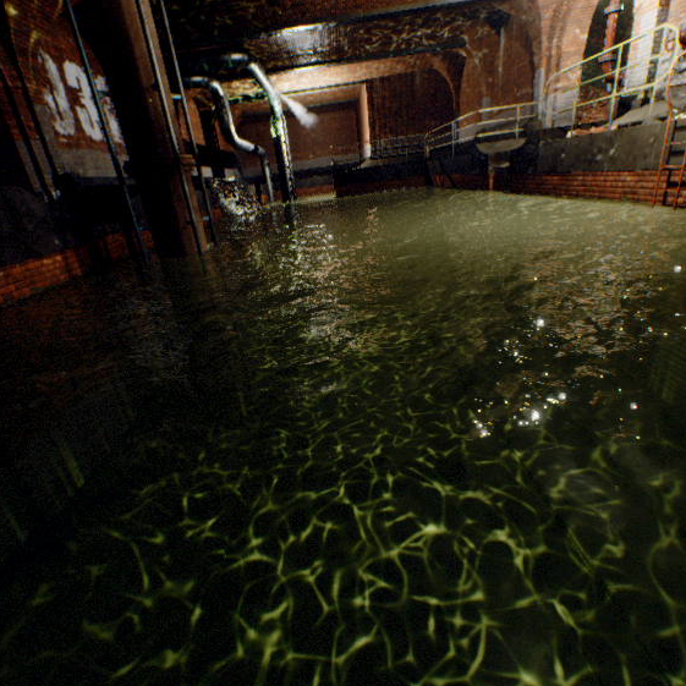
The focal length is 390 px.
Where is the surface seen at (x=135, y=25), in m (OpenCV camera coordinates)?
(-3.27, -4.98, 6.09)

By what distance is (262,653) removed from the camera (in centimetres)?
464

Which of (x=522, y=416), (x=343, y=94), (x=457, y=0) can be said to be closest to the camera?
(x=522, y=416)

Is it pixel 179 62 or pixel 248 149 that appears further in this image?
pixel 248 149

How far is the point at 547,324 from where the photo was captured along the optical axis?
10.2 m

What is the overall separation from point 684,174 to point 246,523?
8.60m

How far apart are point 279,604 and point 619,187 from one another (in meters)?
8.91

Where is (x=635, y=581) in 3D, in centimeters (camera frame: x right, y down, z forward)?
(354, 290, 485)

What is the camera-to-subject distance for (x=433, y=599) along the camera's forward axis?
16.9 feet

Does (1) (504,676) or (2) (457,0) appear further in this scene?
(2) (457,0)

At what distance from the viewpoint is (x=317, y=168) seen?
32.2 metres

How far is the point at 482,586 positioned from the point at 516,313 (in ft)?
27.3

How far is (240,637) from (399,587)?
2.15 m

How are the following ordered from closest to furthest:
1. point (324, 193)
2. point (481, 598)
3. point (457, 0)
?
point (481, 598) → point (457, 0) → point (324, 193)

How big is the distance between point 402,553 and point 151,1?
1458 centimetres

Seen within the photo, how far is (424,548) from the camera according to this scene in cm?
586

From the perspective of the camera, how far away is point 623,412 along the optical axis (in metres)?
7.15

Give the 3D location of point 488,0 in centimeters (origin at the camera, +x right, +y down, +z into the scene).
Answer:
(453, -1072, 1265)

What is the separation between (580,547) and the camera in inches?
211

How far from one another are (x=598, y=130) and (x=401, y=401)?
711 centimetres

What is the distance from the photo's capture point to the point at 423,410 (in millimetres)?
9198

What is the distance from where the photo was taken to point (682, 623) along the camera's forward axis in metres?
4.38

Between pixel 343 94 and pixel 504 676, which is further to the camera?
pixel 343 94
